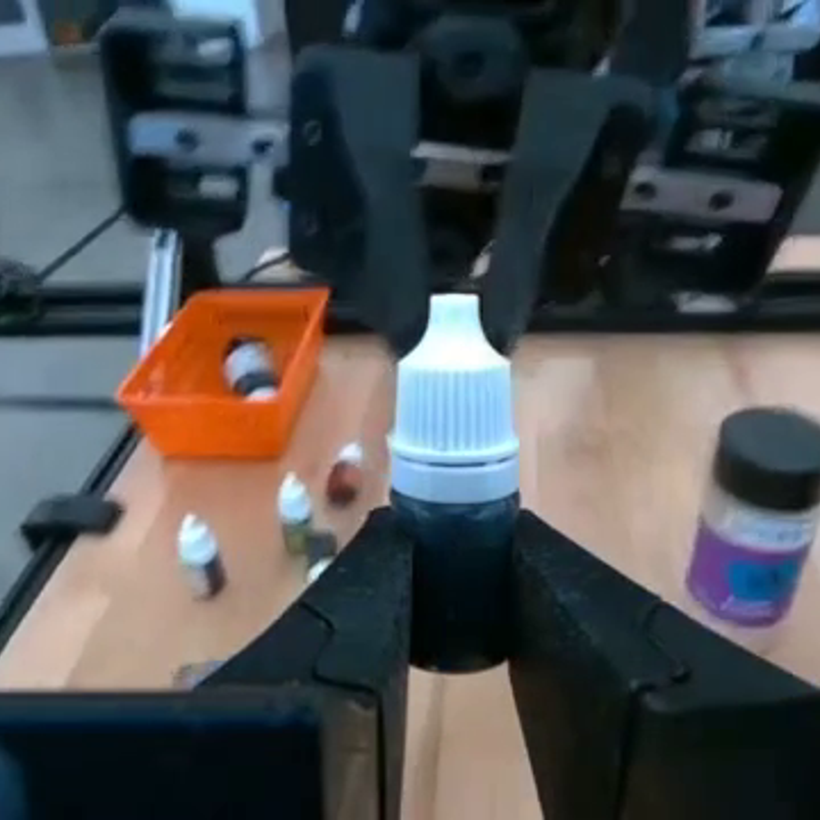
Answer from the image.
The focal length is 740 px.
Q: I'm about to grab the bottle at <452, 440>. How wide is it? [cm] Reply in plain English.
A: The breadth of the bottle at <452, 440> is about 1.7 centimetres.
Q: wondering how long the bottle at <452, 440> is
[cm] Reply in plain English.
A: The object referred to as the bottle at <452, 440> is roughly 4.9 centimetres long.
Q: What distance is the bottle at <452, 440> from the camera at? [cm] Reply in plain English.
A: Measured from the camera, the bottle at <452, 440> is 9.3 centimetres away.
